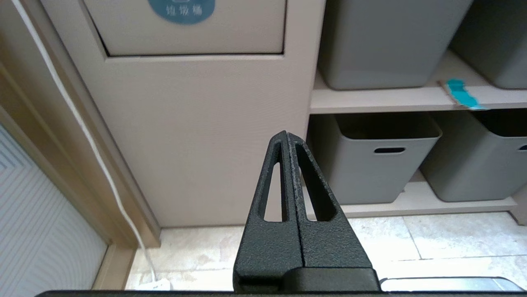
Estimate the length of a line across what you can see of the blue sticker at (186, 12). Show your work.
Real span ≈ 8.9 cm
Opposite edges: (155, 12), (212, 12)
Span in the image = 212 - 155 = 57 px
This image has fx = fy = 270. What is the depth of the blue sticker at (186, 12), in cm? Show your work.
Distance from the camera = focal length · real span / span in the image = 270 · 8.9 / 57 = 42.2 cm
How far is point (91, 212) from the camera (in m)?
0.62
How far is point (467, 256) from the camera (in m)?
0.81
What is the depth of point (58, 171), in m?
0.52
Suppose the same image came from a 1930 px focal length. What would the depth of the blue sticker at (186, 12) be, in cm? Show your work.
Distance from the camera = focal length · real span / span in the image = 1930 · 8.9 / 57 = 301.4 cm
